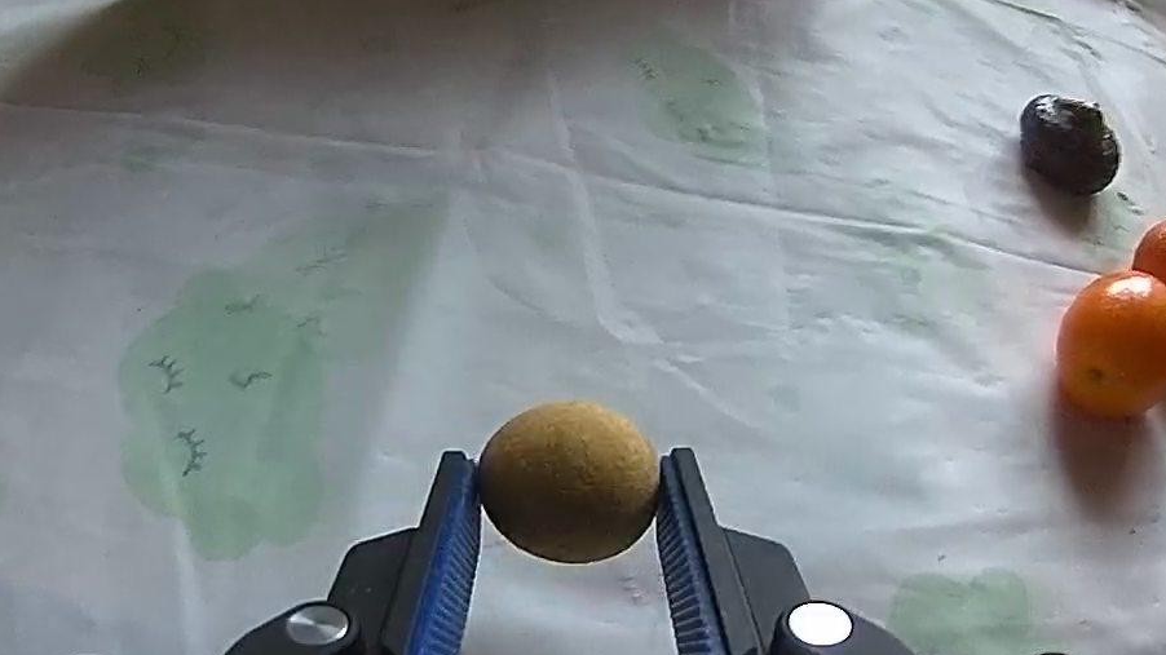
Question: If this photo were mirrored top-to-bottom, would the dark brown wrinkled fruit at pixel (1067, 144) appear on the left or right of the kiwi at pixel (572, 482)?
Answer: right

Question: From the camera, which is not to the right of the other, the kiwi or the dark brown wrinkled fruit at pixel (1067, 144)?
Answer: the kiwi

